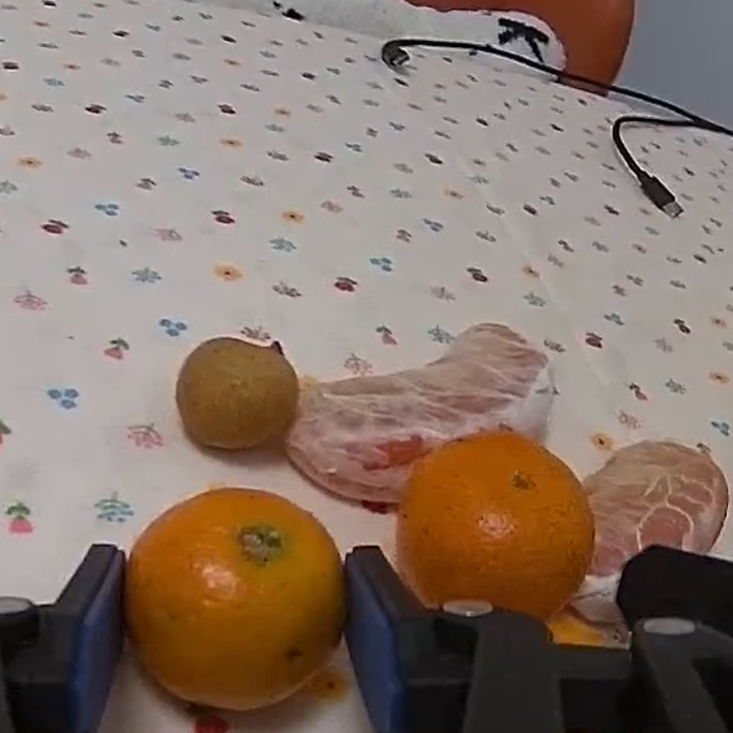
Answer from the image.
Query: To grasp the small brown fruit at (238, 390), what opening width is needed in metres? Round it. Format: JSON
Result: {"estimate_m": 0.03}
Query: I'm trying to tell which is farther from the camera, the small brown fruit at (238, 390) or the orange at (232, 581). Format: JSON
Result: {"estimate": "small brown fruit"}
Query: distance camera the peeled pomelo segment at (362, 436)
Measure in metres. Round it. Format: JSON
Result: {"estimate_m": 0.20}
